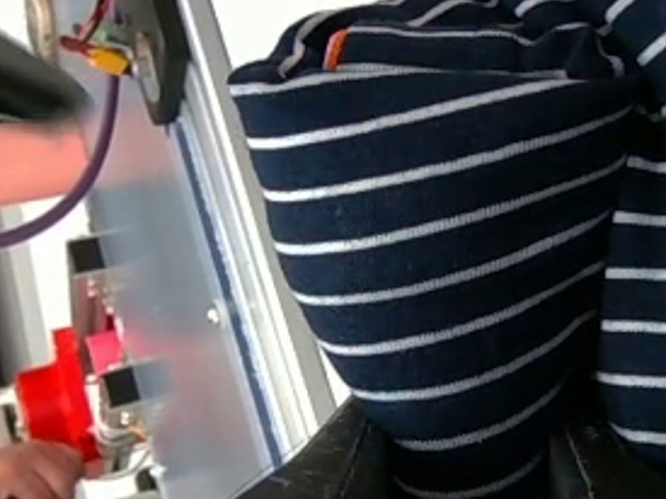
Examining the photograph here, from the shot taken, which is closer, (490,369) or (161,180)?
(490,369)

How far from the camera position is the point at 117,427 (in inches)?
37.42

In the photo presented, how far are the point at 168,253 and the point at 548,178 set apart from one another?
44.0 cm

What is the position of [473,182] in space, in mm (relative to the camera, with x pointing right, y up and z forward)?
(16, 8, 108)

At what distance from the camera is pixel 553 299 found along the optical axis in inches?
4.51

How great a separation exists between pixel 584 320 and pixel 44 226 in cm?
47.8

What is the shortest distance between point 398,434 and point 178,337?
463mm

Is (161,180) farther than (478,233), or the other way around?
(161,180)

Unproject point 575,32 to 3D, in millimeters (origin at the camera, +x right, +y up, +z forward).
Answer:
(29, 26, 113)

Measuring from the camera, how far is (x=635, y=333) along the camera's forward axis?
108mm

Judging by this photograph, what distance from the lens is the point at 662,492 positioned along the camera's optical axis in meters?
0.09

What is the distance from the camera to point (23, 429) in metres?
1.09

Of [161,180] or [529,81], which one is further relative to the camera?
[161,180]

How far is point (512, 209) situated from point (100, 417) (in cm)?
95.1

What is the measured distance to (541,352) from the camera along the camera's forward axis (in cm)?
11.6

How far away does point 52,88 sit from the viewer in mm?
119

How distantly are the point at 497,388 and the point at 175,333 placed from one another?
47.7 centimetres

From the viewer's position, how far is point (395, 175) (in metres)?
0.11

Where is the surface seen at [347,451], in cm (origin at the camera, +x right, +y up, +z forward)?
(0.2, -2.3, 11.1)

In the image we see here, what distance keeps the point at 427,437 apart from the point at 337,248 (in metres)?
0.03

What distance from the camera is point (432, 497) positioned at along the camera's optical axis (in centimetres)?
12.3
